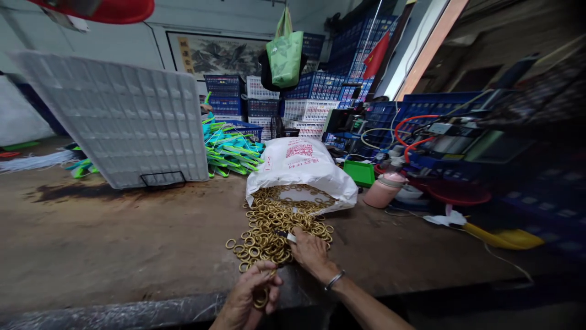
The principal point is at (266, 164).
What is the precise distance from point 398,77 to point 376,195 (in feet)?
8.832

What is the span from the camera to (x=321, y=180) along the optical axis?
1.587 feet

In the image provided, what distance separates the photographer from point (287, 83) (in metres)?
0.758

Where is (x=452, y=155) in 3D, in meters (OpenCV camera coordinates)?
(0.606, -0.037, 0.463)

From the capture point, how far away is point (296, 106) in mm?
2364

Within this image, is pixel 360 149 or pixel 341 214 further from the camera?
pixel 360 149

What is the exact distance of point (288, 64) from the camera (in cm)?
70.5

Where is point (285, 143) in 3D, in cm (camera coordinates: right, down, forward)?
(11.9, -17.3, 88.0)

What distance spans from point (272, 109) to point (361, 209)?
2655 millimetres

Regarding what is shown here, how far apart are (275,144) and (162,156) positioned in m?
0.592

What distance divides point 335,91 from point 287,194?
238.9cm

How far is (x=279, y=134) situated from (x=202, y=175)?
0.977m

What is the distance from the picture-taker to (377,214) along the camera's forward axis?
21.34 inches

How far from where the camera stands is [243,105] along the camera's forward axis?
2948mm

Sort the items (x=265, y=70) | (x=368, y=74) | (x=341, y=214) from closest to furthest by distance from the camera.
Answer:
(x=341, y=214)
(x=265, y=70)
(x=368, y=74)

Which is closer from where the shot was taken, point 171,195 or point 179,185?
point 171,195

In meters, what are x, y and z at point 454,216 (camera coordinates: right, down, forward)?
(0.656, 0.243, 0.496)

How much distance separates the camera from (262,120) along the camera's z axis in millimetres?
2845

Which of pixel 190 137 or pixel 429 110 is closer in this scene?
pixel 190 137

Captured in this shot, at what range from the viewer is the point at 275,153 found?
81.1cm

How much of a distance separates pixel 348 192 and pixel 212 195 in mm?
537

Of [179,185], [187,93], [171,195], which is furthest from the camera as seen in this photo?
[179,185]

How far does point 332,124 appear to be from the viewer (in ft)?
2.848
